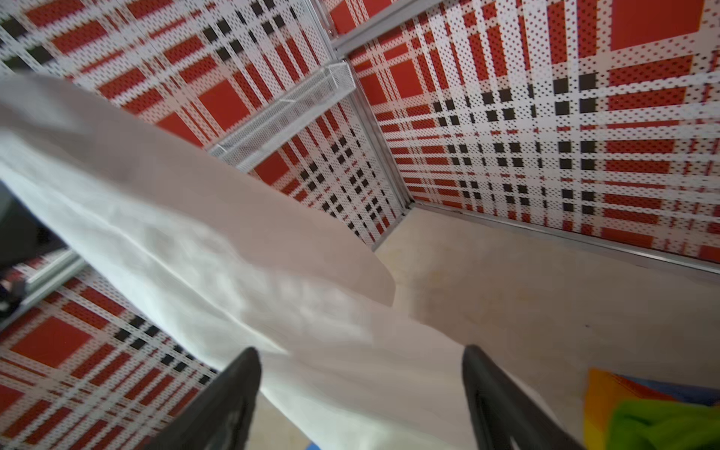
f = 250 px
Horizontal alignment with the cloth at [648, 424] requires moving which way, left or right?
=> right
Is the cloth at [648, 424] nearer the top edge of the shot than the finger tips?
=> no
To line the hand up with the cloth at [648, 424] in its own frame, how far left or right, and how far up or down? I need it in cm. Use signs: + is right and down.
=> [28.2, 19.2]
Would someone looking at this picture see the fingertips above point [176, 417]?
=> yes
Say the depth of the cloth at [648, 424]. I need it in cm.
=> 24.7
